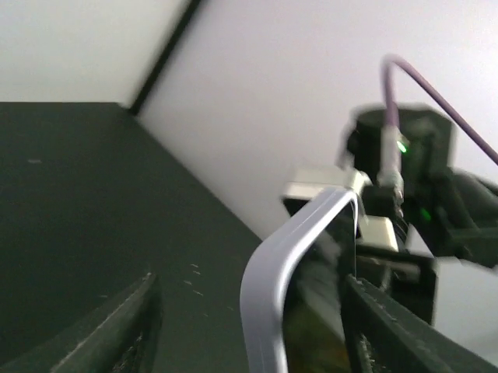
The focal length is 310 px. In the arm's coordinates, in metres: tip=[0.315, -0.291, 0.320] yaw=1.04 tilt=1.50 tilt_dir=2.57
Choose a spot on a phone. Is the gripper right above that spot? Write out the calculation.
Phone: at (274, 308)
Where the gripper would land: (251, 294)
Gap right in the picture: about -0.002 m
Gap up in the picture: about -0.015 m
Picture right, in the arm's axes = (cos(yaw), sin(yaw)) = (cos(1.04), sin(1.04)) = (0.506, 0.862)
Picture up, in the arm's axes = (-sin(yaw), cos(yaw)) = (-0.862, 0.506)
Move = gap right * picture right + gap up * picture up = -0.002 * (0.506, 0.862) + (-0.015) * (-0.862, 0.506) = (0.012, -0.009) m
Goal = tip + move = (0.315, -0.291) + (0.012, -0.009) = (0.327, -0.300) m
Distance to move = sqrt(0.012^2 + (-0.009)^2) = 0.015 m
Lined up (within 0.02 m)? 0.015 < 0.02, so yes
